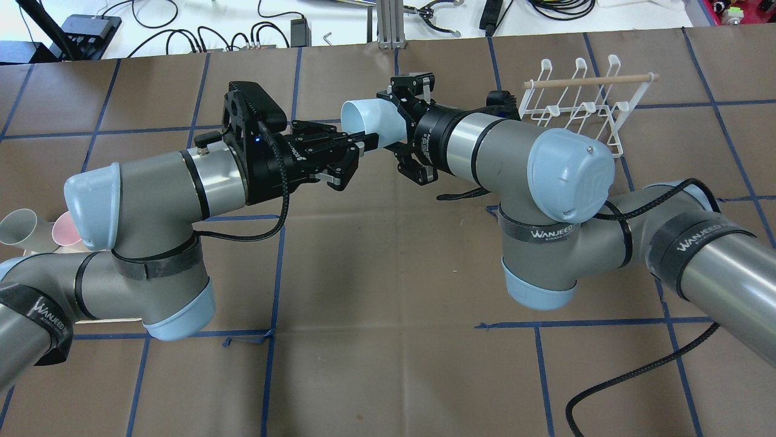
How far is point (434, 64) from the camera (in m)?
1.044
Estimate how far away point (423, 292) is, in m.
0.809
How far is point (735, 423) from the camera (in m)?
0.695
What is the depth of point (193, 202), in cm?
41.8
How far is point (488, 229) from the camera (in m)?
0.860
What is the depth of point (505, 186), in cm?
39.7
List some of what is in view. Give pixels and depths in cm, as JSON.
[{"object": "black power adapter", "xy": [300, 33], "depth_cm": 120.5}, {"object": "red parts bin", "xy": [754, 11], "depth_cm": 114.2}, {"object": "aluminium frame post", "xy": [390, 27], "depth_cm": 100.6}, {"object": "black power strip", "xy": [490, 12], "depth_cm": 120.2}]
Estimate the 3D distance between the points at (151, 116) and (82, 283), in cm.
72.2
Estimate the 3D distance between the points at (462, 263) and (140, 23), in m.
1.217
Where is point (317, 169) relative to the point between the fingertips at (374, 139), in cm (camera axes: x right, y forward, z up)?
-6.1, -7.9, -4.8
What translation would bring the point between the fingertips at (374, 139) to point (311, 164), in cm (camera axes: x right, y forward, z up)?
-6.8, -7.7, -4.2
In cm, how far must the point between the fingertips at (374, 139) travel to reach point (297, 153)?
11.2
